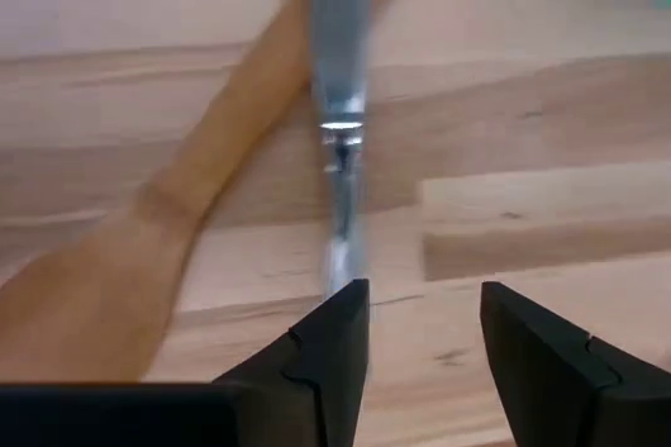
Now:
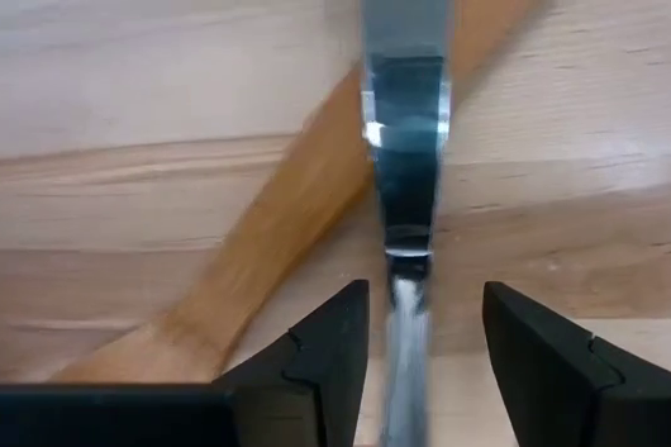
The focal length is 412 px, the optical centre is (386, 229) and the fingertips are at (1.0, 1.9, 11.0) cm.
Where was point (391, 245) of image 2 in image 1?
[331, 122]
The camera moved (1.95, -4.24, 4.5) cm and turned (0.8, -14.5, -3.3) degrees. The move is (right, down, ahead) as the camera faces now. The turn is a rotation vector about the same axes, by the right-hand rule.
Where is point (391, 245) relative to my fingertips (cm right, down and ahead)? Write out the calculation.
In image 1: (331, 122)
Lens distortion: small
With the camera's turn undone = (331, 122) rotated by (-0.8, 14.5, 3.3) degrees = (442, 128)
Disparity in y = 128 − 245 = -117 px
Pixels from centre = 128 − 229 = -101 px
Depth = (focal length × move down − pixels from centre × move ahead) / disparity = (412 × (-4.24) − (-101) × 4.5) / (-117) = (-1746.88 − (-454.5)) / (-117) = -1292.38 / (-117) = 11.0 cm
Right of the camera = (x − centre x) × depth / focal length = (391 − 386) × 11.0 / 412 = 0.1 cm
Down from the camera = (y − centre y) × depth / focal length = (245 − 229) × 11.0 / 412 = 0.4 cm
Offset = (right, down, depth) − fingertips = (0.1, 0.4, 11.0) − (1.0, 1.9, 11.0) = (-0.9, -1.5, 0.0) cm
Would closing now pinch that exact spot? maybe
